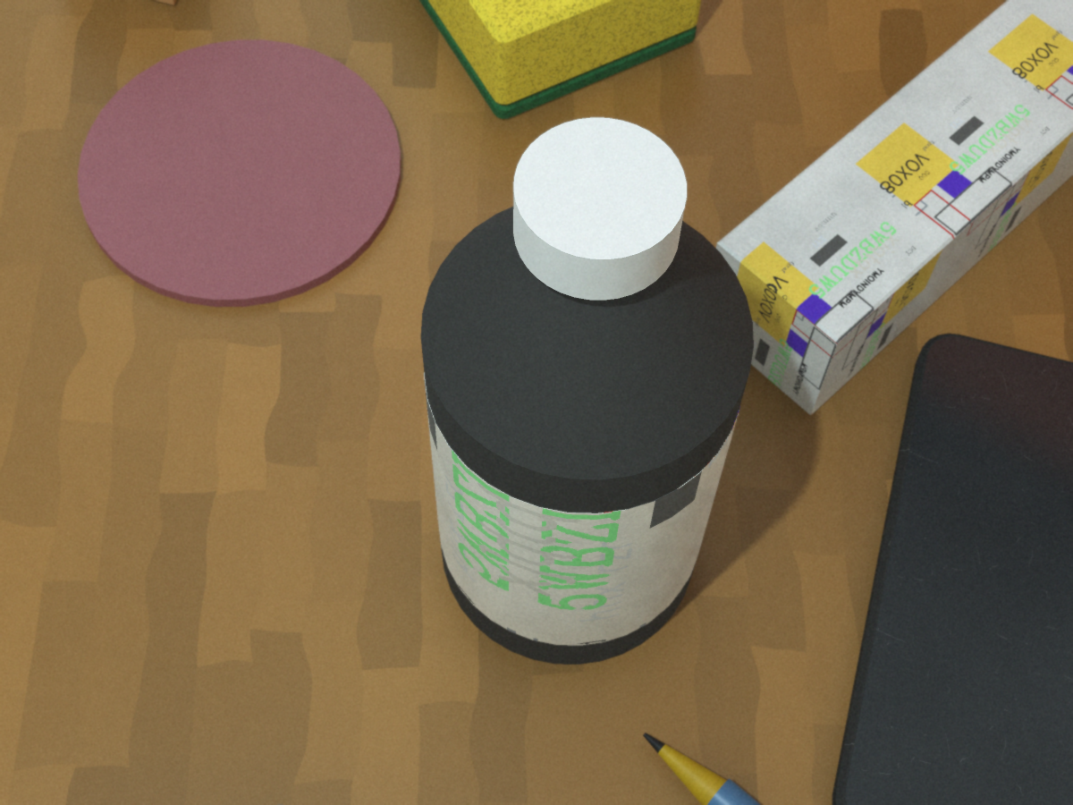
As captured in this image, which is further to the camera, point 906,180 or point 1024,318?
point 1024,318

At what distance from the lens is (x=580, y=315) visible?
27.8 cm

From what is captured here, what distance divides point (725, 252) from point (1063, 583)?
4.76 inches

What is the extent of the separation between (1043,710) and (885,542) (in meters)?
0.056

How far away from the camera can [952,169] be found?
41.6 centimetres

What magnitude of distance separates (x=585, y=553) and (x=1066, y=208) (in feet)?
0.715

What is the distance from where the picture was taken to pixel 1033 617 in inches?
15.40

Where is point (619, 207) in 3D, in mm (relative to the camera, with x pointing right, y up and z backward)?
(14, 34, -266)

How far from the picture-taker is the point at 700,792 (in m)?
0.370

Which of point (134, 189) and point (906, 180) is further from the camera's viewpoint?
point (134, 189)

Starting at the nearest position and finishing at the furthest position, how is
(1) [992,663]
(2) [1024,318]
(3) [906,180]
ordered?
1. (1) [992,663]
2. (3) [906,180]
3. (2) [1024,318]

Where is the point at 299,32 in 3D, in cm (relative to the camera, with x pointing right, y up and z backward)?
(-7.4, 11.6, -48.7)

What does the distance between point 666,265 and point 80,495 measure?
0.673ft

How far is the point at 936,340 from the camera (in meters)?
0.429

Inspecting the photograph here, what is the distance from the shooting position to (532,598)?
0.355 meters

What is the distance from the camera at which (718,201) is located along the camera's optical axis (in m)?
0.459

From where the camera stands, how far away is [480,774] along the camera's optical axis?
37.8 centimetres
